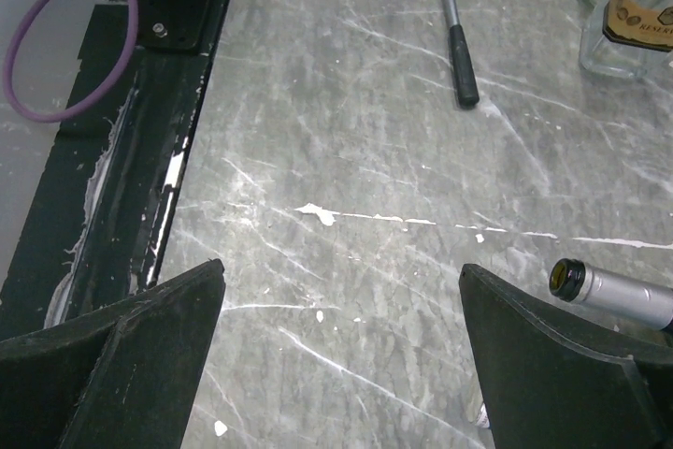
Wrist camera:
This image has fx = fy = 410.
Operator: If the gripper had to move its fingertip point to the black tool handle, what x, y, z displacement in cm along the camera axes (x right, y down, z forward) would that be?
Robot: (10.2, -17.6, 22.2)
